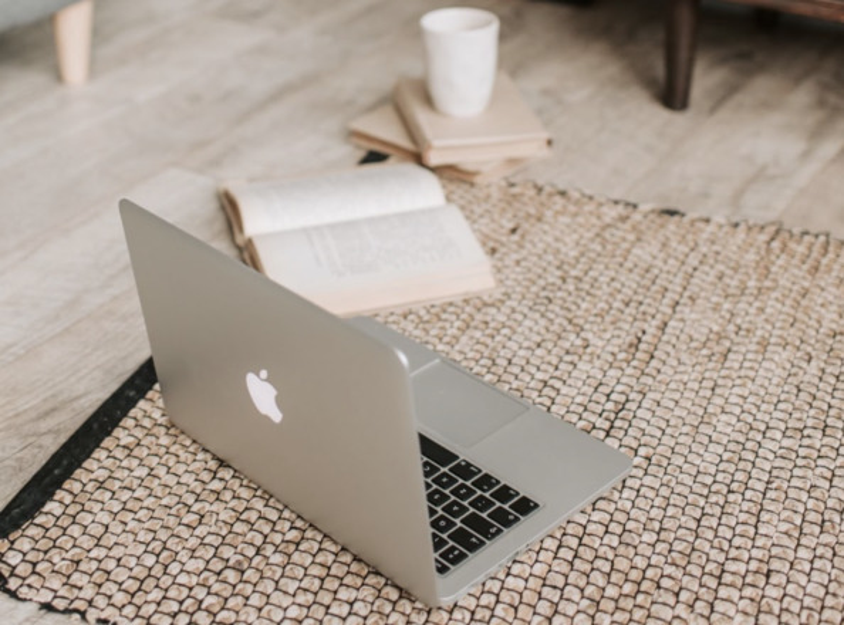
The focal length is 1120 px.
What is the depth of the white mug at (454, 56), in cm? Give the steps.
Opposite edges: (459, 7), (459, 118)
Real span ≈ 15.1 cm
Span in pixels = 118 - 7 = 111 px
Distance = focal length * real span / span in pixels = 1120 * 15.1 / 111 = 152.4 cm
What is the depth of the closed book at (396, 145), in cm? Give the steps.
Opposite edges: (349, 123), (538, 160)
Real span ≈ 27.1 cm
Span in pixels = sqrt((538 - 349)^2 + (160 - 123)^2) = 193 px
Distance = focal length * real span / span in pixels = 1120 * 27.1 / 193 = 157.3 cm
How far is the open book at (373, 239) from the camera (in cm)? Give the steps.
Opposite edges: (243, 258), (468, 223)
Real span ≈ 26.2 cm
Span in pixels = sqrt((468 - 243)^2 + (258 - 223)^2) = 228 px
Distance = focal length * real span / span in pixels = 1120 * 26.2 / 228 = 128.7 cm
